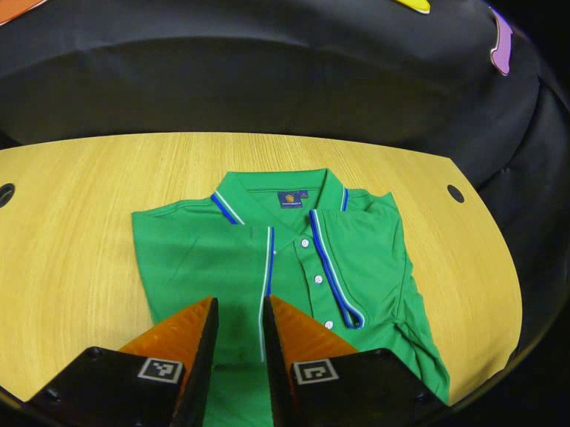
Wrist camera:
what depth is the wooden table seen at (57, 247) at
A. 0.477m
B. 0.275m
C. 0.829m
D. 0.158m
D
What's farther from the viewpoint: the spot at (123, 83) or the spot at (70, 246)?
A. the spot at (70, 246)
B. the spot at (123, 83)
B
please estimate depth for the green polo shirt seen at (190, 262)
A. 0.200m
B. 0.439m
A
How far from the camera would you say the spot at (379, 274) is?
A. 0.998m
B. 0.228m
C. 0.109m
D. 0.478m
B
